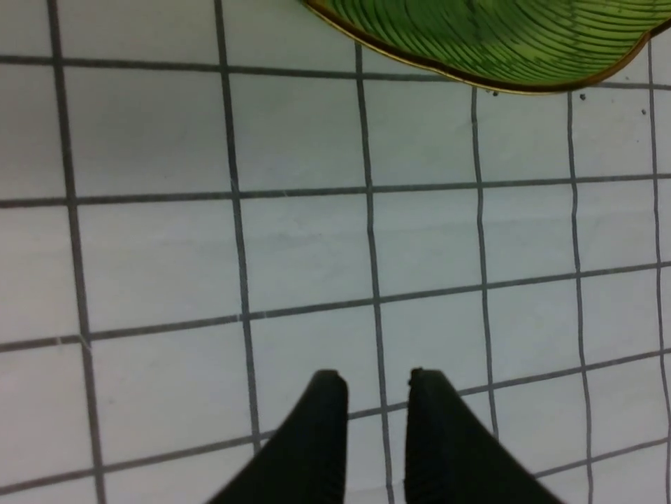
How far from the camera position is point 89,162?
0.190m

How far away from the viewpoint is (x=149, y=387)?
0.197 meters

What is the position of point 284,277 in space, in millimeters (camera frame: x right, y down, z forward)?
(-17, 9, 213)

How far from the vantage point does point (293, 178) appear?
21.5cm

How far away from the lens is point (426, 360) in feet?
0.770

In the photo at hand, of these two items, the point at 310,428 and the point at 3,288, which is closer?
the point at 310,428

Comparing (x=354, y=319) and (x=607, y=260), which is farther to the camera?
(x=607, y=260)

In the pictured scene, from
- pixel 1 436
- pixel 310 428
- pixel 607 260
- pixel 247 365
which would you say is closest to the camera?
pixel 310 428

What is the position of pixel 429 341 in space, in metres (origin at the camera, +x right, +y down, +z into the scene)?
(0.035, 0.034, 0.235)

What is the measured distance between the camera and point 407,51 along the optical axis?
0.671ft

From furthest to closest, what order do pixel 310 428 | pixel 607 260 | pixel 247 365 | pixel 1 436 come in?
pixel 607 260 → pixel 247 365 → pixel 1 436 → pixel 310 428

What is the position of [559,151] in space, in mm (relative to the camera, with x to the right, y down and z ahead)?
(93, -42, 260)

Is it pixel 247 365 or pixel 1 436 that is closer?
pixel 1 436

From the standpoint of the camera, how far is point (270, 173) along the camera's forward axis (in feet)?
0.694

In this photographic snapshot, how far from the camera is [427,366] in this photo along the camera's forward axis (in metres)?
0.235

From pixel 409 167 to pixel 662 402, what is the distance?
0.550ft

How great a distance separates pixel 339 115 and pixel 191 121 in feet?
0.167

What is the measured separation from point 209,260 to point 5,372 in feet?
0.210

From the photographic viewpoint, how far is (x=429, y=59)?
0.679ft

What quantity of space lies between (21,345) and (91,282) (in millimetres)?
25

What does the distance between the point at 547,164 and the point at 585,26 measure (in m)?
0.054

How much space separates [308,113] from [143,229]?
0.067 metres

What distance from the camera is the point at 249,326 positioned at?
0.685 feet
